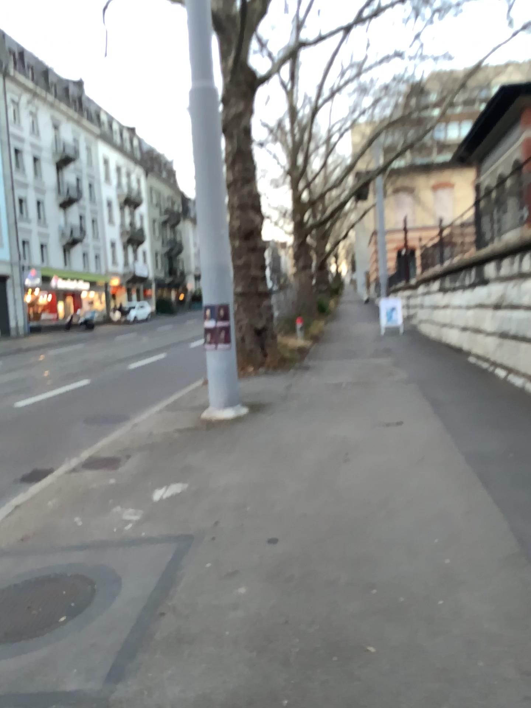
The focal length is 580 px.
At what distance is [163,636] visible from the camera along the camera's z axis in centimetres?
278

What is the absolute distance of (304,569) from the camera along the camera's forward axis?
3.30 metres

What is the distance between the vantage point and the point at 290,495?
14.8 feet

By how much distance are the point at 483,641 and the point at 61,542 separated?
2.80m

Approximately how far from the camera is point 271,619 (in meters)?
2.83

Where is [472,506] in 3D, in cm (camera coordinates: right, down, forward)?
(142, 109, 396)

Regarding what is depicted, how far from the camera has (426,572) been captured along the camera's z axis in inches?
124

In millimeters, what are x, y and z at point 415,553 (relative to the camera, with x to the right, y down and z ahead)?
(874, 1202, 3383)

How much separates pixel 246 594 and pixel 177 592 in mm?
399

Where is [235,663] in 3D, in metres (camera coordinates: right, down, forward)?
(-0.13, 1.37, 2.51)

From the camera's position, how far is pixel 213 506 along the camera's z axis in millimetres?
4434

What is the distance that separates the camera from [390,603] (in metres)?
2.88

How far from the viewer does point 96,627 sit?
9.61 ft

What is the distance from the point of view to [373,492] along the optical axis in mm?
4395
